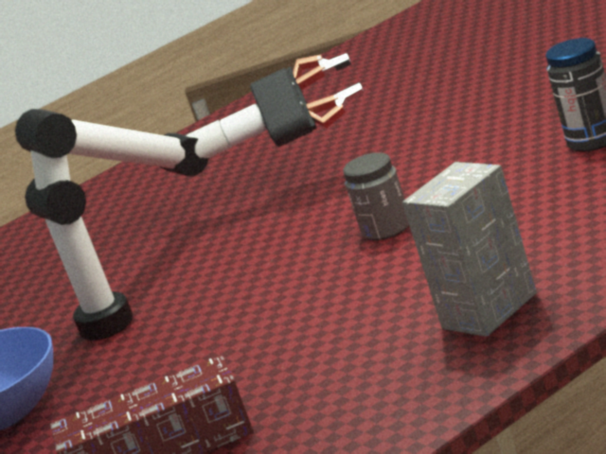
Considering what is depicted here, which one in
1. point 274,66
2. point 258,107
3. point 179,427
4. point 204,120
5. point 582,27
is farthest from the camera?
point 274,66

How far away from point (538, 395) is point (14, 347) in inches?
27.86

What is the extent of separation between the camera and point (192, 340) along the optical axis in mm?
1974

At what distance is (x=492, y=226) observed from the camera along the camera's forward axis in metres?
1.74

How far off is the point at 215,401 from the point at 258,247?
502 mm

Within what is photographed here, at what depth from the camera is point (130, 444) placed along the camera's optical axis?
1.69 metres

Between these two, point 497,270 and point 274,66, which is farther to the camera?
point 274,66

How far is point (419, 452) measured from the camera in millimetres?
1584

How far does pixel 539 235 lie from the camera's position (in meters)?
1.94

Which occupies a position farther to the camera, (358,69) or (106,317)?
(358,69)

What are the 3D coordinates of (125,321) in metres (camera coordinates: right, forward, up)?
(-0.232, 2.061, -0.123)

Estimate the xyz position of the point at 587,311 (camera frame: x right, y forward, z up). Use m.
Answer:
(0.313, 1.735, -0.093)

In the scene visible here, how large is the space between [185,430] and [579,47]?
0.77 meters

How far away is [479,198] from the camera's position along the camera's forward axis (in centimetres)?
172.4

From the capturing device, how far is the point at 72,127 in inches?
77.80

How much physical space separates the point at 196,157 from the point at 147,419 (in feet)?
2.14

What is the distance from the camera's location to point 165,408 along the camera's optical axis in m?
1.69

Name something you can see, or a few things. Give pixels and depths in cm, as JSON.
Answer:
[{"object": "box", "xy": [470, 248], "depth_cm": 172.0}]
